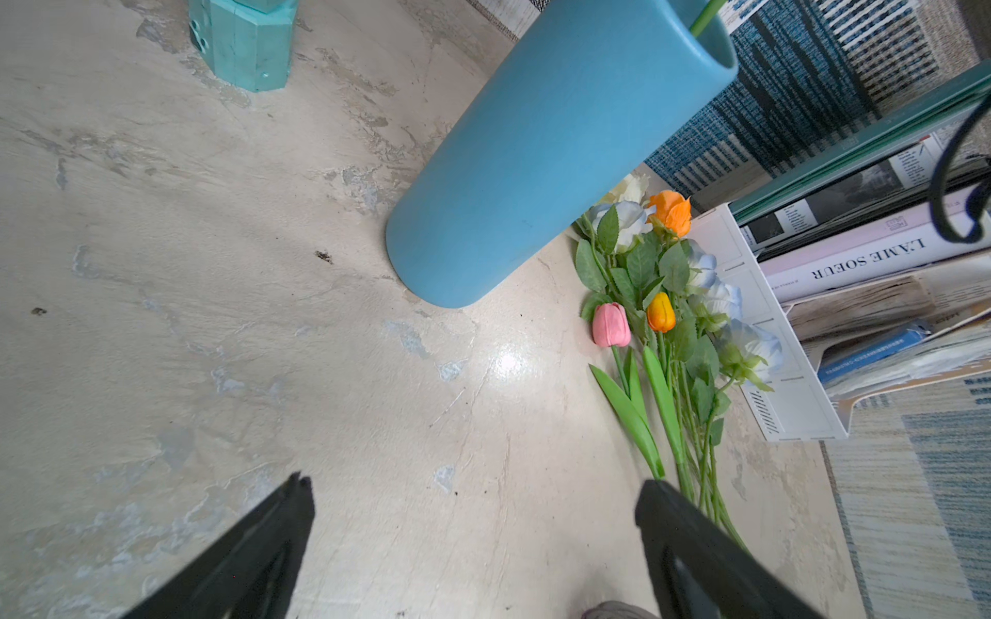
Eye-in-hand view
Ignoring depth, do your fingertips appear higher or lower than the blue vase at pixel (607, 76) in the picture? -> The fingertips are lower in the picture.
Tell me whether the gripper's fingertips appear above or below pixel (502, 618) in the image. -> In the image, the gripper's fingertips are above pixel (502, 618).
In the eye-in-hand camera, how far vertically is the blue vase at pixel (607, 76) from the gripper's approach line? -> That's 10.0 cm up, gripper frame.
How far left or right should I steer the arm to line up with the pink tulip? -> That's 13.2 cm to the right.
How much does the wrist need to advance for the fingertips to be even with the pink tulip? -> I'd say 23.6 cm.
